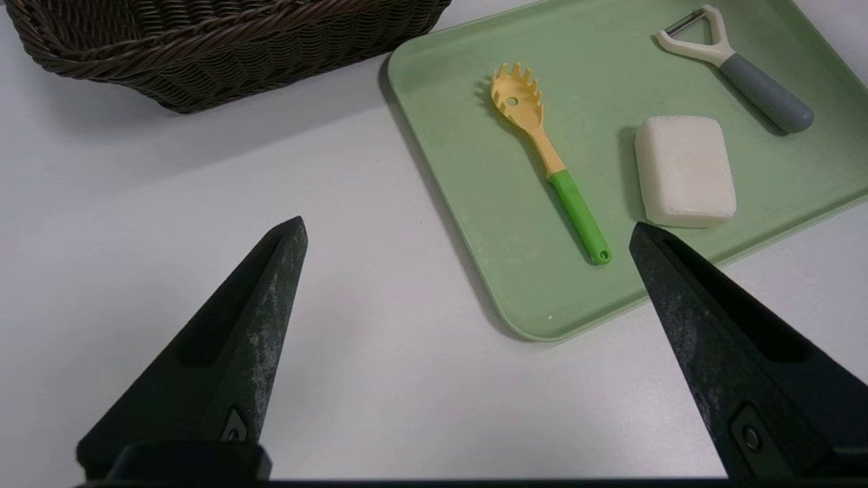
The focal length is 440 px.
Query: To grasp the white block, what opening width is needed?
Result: Somewhere near 64 mm.
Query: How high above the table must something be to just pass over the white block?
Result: It reaches 30 mm.
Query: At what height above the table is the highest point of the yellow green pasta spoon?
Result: It reaches 15 mm.
